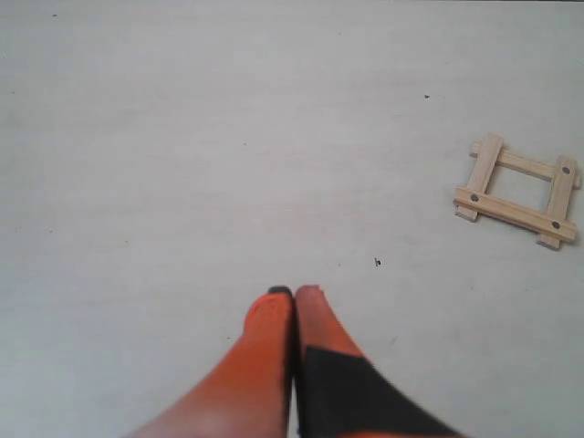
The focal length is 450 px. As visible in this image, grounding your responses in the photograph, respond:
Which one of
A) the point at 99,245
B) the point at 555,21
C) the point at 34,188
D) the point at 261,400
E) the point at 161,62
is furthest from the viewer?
the point at 555,21

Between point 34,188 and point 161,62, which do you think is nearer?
point 34,188

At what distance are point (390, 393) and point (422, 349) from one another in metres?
0.31

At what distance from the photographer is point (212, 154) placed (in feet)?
1.48

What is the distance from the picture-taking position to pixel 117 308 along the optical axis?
35.5 centimetres

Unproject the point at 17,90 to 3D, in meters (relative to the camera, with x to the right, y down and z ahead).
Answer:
(-0.290, -0.115, 0.483)

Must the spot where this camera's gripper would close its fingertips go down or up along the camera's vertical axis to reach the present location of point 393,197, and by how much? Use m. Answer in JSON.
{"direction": "up", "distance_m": 0.033}

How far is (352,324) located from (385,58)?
1.133 ft

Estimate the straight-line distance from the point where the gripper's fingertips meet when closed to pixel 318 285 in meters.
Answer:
0.26

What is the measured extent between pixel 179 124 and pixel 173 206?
0.340ft

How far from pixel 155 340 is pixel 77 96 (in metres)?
0.29

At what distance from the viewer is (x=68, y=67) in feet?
1.67

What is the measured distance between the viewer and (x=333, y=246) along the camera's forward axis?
40.1 centimetres

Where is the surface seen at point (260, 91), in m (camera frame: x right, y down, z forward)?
(-0.034, -0.122, 0.510)

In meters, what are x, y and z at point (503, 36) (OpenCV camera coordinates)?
(0.283, -0.217, 0.605)

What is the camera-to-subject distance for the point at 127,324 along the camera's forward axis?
0.35 m

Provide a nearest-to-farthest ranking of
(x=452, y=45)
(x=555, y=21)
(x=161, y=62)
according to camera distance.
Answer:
1. (x=161, y=62)
2. (x=452, y=45)
3. (x=555, y=21)

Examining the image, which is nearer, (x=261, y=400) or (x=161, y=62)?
(x=261, y=400)

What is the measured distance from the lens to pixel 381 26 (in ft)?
1.96

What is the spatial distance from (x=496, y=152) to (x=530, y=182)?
45 millimetres

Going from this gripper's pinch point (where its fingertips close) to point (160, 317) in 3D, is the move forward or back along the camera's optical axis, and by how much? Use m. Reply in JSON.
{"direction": "forward", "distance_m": 0.234}

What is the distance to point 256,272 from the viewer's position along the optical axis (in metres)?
0.38

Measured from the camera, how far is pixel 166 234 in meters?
0.40

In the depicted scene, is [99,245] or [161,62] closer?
[99,245]

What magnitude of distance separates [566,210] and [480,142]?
105 millimetres

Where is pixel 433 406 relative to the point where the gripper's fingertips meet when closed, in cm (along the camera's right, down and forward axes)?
(10.3, 12.0, 21.1)

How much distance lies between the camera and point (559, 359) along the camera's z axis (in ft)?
1.18
